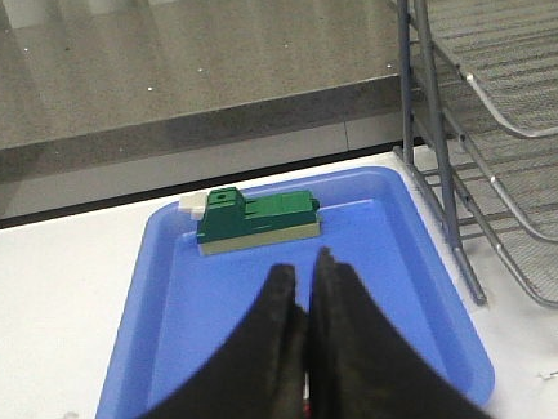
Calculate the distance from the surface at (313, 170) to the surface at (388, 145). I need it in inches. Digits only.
4

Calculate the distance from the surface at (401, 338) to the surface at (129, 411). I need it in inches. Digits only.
16

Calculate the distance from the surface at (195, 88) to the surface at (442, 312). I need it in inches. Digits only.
17

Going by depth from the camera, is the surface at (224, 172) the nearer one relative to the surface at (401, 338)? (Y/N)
N.

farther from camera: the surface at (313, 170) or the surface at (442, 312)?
surface at (313, 170)

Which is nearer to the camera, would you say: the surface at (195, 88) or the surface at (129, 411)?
surface at (129, 411)

